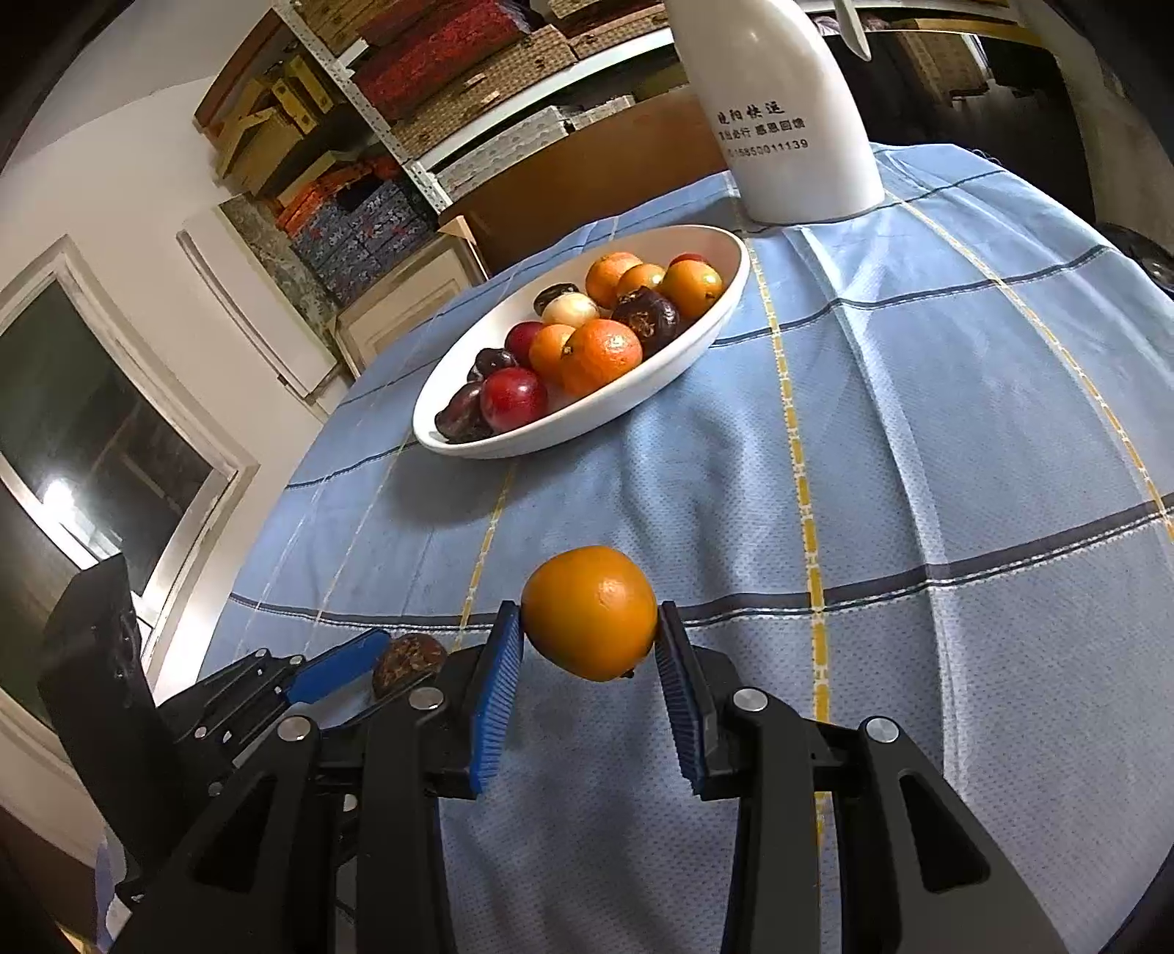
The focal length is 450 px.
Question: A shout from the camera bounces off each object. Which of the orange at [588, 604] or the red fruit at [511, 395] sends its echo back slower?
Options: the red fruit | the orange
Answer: the red fruit

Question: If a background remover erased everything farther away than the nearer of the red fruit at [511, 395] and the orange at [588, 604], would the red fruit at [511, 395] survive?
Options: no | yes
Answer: no

